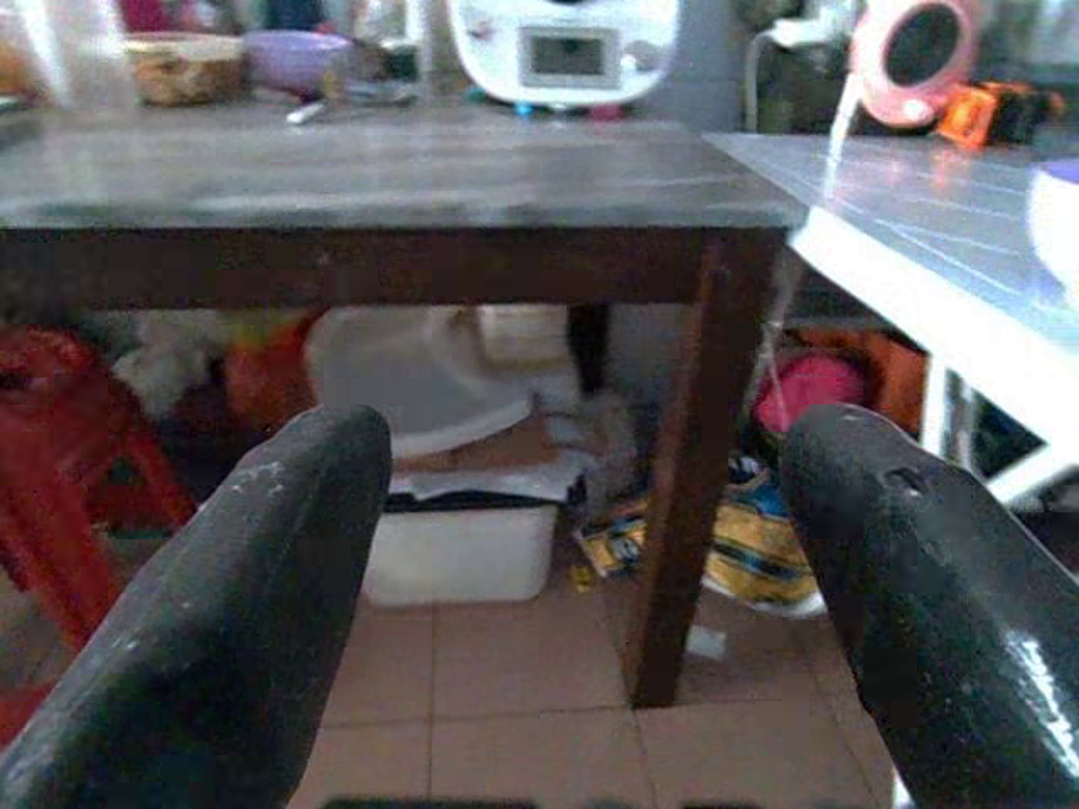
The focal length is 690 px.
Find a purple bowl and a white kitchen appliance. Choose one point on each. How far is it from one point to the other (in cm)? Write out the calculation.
Purple bowl: pixel (290, 59), depth: about 84.4 cm
White kitchen appliance: pixel (557, 54), depth: about 80.6 cm
Gap across the image: about 33.0 cm
Depth gap = 84.4 - 80.6 = 3.8 cm
Distance = sqrt(gap across the image^2 + depth gap^2) = sqrt(33.0^2 + 3.8^2) = 33.2 cm
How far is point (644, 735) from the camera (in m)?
0.886
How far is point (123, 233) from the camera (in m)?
0.473
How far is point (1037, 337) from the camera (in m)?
0.339
